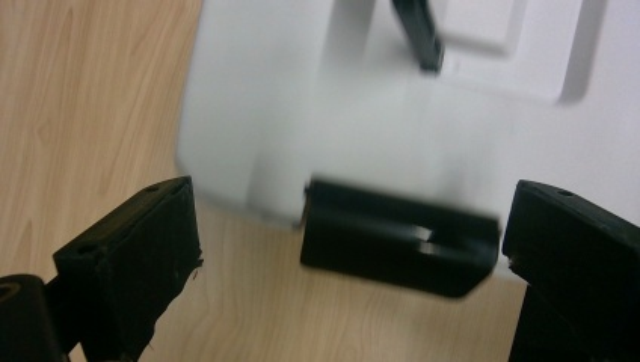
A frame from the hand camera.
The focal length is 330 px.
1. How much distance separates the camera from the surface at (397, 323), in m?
0.262m
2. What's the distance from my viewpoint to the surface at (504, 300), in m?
0.259m
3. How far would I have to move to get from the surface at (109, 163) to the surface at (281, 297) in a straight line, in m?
0.178m
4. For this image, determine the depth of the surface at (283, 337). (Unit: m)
0.265m
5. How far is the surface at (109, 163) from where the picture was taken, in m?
0.266m
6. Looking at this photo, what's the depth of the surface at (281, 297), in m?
0.264m
